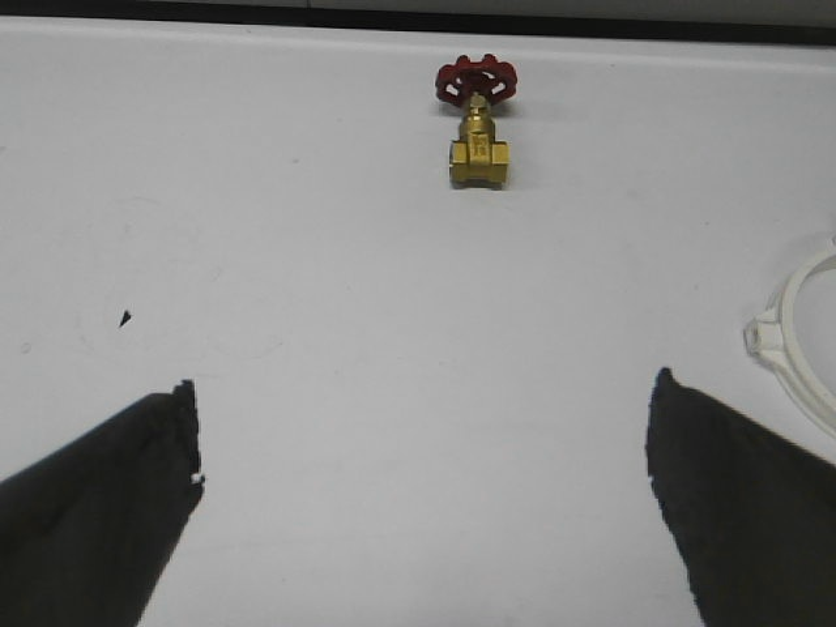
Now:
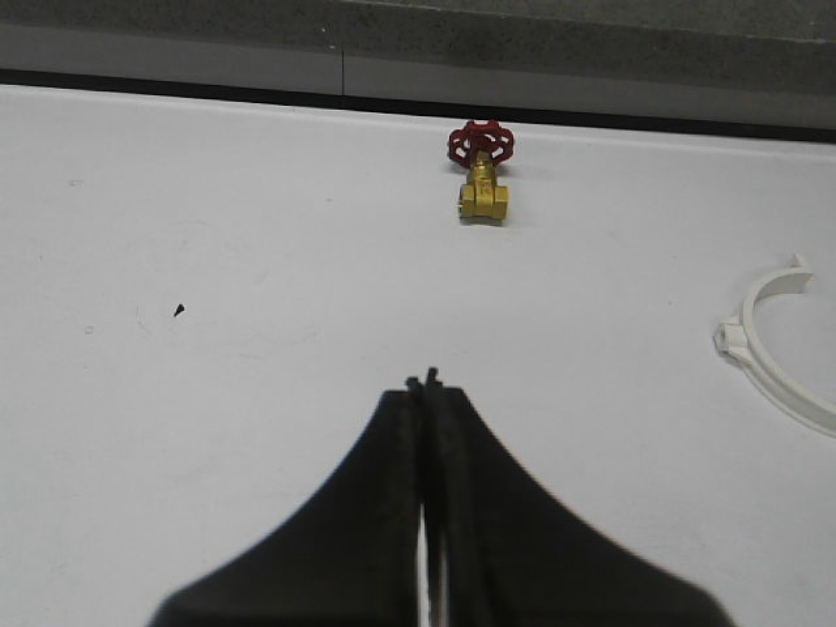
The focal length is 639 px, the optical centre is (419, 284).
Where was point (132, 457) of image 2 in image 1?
hidden
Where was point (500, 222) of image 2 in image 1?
[500, 186]
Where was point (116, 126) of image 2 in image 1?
[39, 66]
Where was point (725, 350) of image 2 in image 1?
[756, 352]
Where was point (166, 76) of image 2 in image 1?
out of view
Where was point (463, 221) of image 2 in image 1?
[454, 185]
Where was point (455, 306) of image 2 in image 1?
[443, 300]
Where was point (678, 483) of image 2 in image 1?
hidden
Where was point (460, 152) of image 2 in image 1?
[452, 89]
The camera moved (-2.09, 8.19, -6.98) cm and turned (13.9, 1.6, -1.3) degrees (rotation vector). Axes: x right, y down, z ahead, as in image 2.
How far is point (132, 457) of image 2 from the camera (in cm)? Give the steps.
Same point in image 1: hidden, so can't triangulate
Estimated depth ≈ 33.5 cm
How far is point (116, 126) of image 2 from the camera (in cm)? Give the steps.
Same point in image 1: (39, 66)
Lens distortion: small
Corrected for the turn = (39, 66) rotated by (-13.9, -1.6, 1.3) degrees = (38, 218)
Disparity in y = 218 - 126 = 92 px
Pixels from centre = 218 - 284 = -66 px
Depth = (focal length × move down - pixels from centre × move ahead) / disparity = (639 × 8.19 - (-66) × (-6.98)) / 92 = (5233.41 - 460.68) / 92 = 4772.73 / 92 = 51.9 cm
